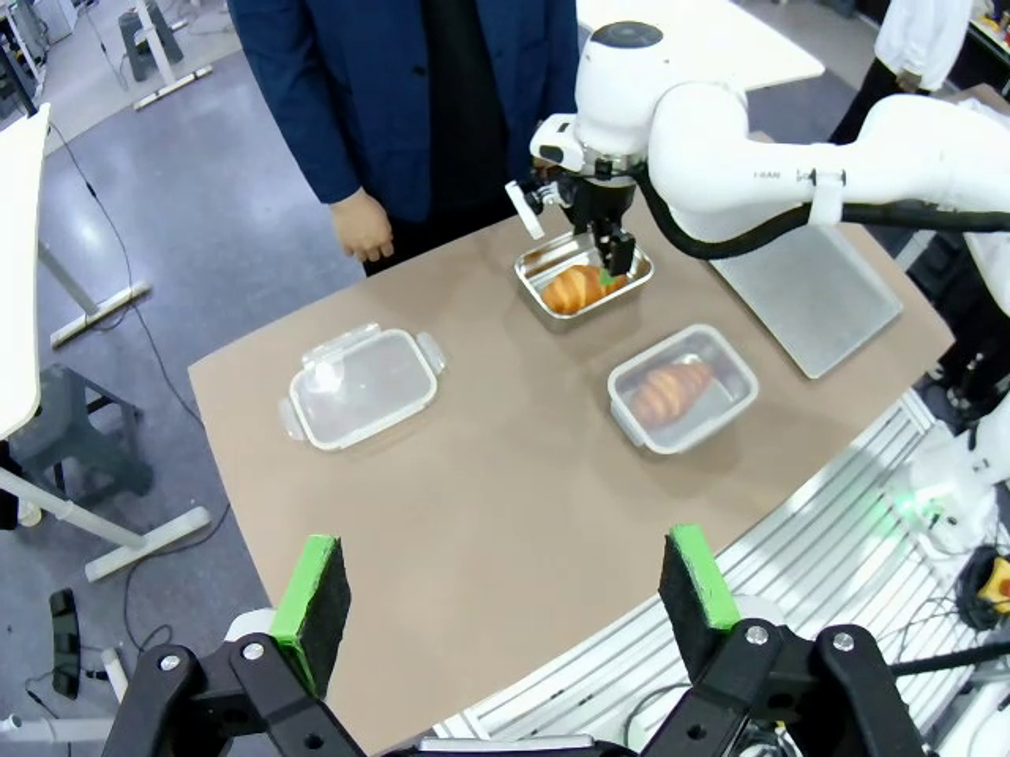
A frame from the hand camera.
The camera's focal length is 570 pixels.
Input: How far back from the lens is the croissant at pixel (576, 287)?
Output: Depth: 79.4 centimeters.
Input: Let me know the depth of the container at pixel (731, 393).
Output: The camera is 75.1 centimeters from the container at pixel (731, 393).
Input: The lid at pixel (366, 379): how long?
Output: It comes to about 23.4 centimeters.
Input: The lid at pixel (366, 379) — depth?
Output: Estimated at 76.3 centimeters.
